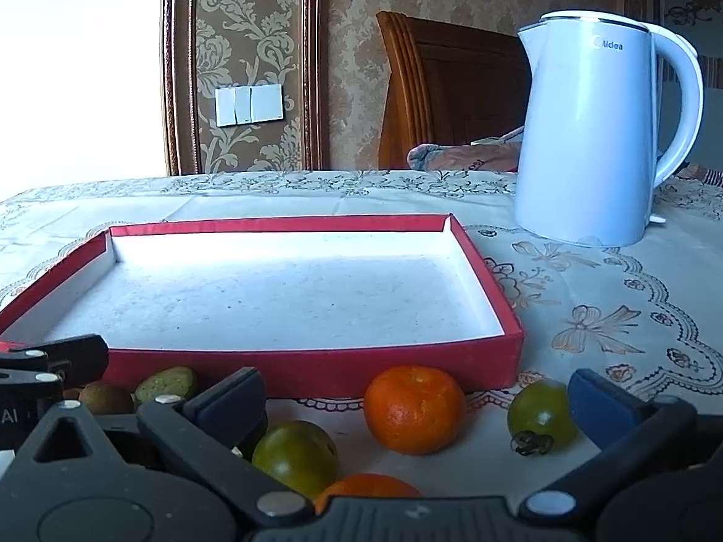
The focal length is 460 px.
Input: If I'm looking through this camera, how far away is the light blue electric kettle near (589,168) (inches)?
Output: It's about 16.4in away.
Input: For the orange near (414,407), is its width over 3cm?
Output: yes
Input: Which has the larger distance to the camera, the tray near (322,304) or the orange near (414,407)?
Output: The tray is the more distant one.
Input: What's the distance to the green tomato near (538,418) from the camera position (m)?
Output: Close to 0.180m.
